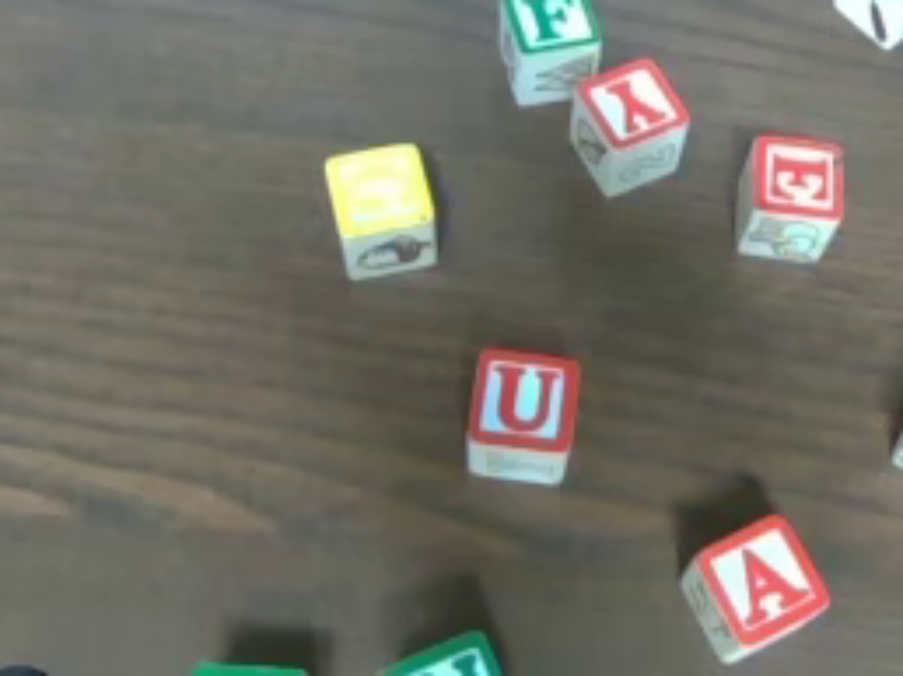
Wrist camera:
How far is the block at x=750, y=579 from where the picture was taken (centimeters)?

32.0 cm

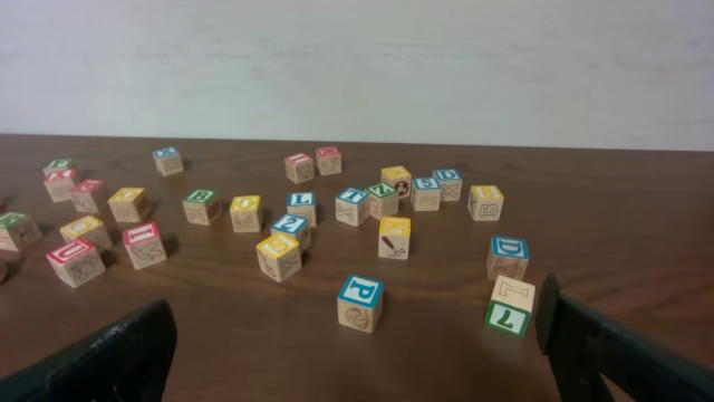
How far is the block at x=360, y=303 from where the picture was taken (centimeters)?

27.7 cm

